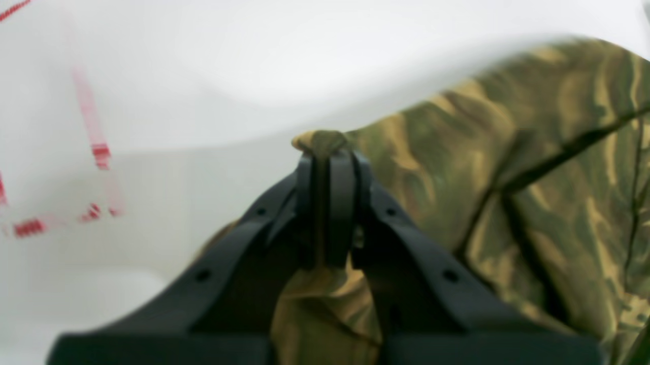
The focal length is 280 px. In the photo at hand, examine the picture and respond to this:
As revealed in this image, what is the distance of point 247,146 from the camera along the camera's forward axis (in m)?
0.182

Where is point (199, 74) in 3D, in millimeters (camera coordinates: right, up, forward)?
(-85, 72, 179)

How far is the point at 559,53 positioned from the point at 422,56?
99mm

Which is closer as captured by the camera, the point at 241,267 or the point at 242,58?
the point at 241,267

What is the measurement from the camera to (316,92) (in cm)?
18.4

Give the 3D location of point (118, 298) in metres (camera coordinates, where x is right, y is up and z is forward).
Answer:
(-0.139, -0.074, 0.179)

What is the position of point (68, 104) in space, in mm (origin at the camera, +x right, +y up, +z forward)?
(-167, 51, 173)

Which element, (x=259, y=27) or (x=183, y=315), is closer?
(x=183, y=315)

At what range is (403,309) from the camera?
0.245 ft

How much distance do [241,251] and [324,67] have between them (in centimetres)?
15.0

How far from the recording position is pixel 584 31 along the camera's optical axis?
7.64 inches

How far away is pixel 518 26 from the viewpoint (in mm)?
191

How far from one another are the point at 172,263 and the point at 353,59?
7.12 inches

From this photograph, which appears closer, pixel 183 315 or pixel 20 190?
pixel 183 315

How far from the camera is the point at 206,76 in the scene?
0.179 meters

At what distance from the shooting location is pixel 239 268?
67 millimetres

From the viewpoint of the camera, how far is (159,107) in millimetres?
177

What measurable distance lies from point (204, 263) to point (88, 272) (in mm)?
170

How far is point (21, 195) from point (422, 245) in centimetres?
24.2

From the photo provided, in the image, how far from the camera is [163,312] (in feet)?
0.177

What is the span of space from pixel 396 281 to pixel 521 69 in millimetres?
193
